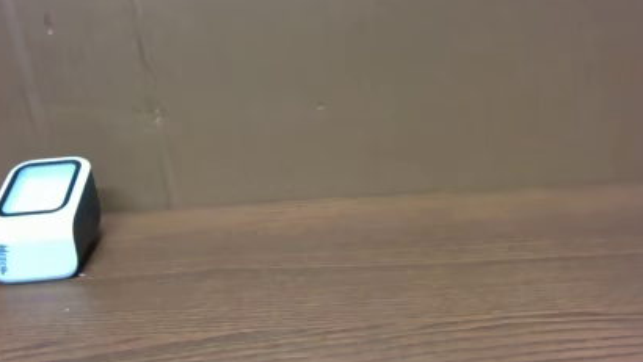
- Tell me how far into the scene pixel 225,121 sits, measured from the camera.
- 603 mm
- So how far away from us is pixel 247,267 in this picture?
- 491 mm
- What's the distance from my viewpoint to pixel 421,46?
- 579 mm
- I need to know which of pixel 628,30 and pixel 353,298 is farther from the camera.
- Pixel 628,30
- How far does pixel 449,115 lie from the point of view of this shot?
- 611 mm
